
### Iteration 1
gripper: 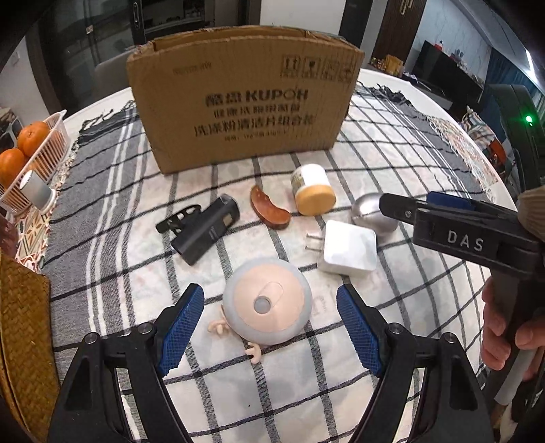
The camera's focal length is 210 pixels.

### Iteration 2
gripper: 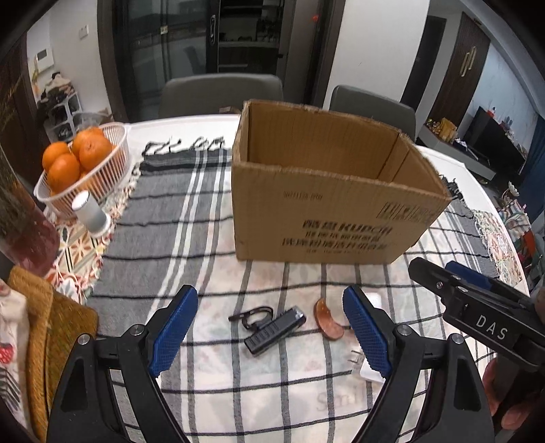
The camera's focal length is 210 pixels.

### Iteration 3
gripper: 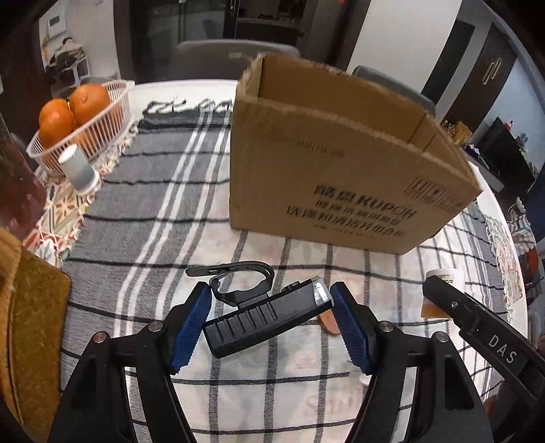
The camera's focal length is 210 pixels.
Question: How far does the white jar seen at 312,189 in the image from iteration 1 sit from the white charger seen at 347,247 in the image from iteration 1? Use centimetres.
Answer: 6.2 cm.


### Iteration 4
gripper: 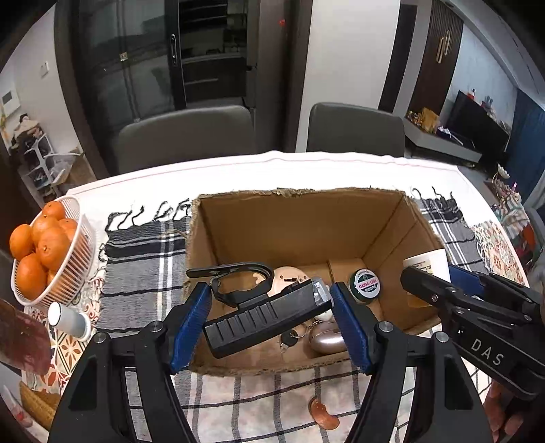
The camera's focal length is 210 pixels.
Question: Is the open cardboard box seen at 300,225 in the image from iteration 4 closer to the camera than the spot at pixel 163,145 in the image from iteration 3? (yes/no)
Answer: Yes.

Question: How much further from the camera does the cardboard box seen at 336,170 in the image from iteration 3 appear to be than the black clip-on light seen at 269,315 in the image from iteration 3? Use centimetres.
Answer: 3.9 cm.


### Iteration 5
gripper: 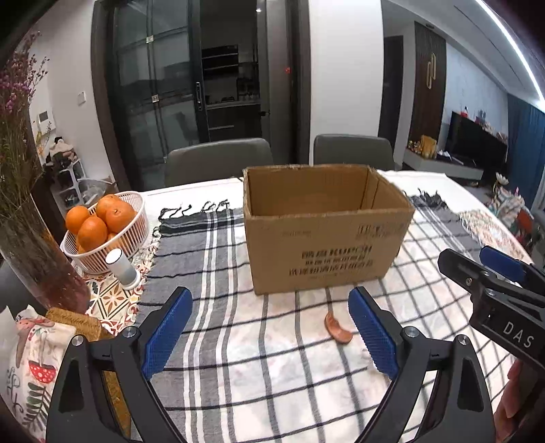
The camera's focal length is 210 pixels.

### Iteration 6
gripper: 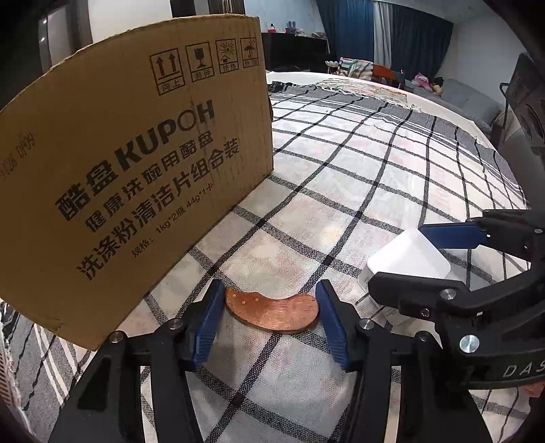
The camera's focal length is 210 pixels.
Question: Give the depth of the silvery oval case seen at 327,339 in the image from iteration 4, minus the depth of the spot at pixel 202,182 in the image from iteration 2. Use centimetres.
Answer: -13.9 cm.

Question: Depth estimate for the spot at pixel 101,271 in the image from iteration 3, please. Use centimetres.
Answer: 17.9 cm.

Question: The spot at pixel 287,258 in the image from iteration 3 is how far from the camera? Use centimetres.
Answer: 22.3 cm.

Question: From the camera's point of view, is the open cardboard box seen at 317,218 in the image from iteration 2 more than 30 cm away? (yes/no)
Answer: No.

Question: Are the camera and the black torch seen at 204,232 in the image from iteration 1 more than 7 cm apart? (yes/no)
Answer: Yes.

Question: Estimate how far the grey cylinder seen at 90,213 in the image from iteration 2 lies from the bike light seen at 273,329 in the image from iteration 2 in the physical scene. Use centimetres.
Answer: 30.8 cm.

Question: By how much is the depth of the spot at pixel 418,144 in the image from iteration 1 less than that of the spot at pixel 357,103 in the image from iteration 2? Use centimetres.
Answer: 22.5 cm.

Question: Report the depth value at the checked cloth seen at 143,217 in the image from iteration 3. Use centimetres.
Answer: 21.9 cm.

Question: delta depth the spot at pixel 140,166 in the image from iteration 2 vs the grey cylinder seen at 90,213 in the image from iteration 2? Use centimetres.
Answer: 12.6 cm.

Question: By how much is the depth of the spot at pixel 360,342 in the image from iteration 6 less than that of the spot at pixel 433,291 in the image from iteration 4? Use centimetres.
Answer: 2.9 cm.

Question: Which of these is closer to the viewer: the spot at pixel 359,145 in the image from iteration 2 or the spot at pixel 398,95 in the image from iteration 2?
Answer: The spot at pixel 359,145 in the image from iteration 2.

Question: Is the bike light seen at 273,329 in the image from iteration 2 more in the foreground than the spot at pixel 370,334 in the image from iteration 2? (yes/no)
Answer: No.

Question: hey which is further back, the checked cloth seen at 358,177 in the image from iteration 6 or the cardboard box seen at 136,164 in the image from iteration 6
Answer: The checked cloth.

